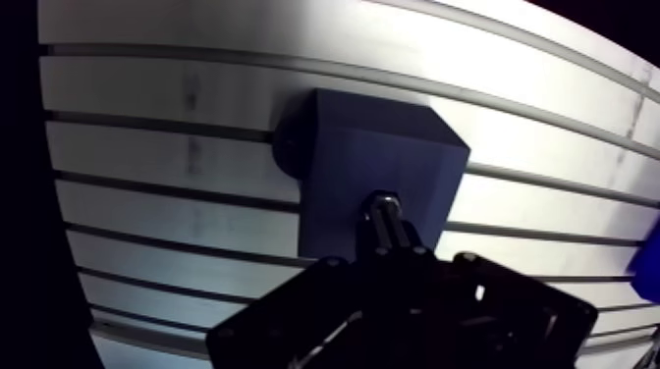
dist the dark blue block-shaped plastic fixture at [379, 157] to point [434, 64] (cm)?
9.0 cm.
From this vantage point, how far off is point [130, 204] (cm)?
26.3 cm.
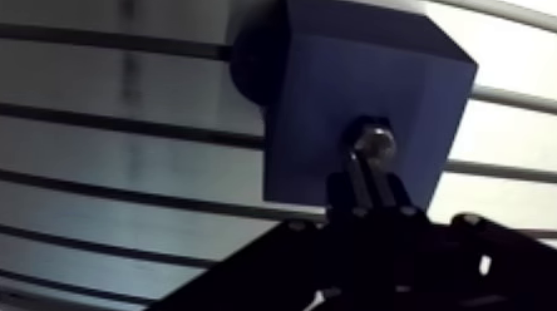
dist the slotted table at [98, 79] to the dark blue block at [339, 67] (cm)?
14.1 cm.
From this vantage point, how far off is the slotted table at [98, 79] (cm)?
24.7 cm.
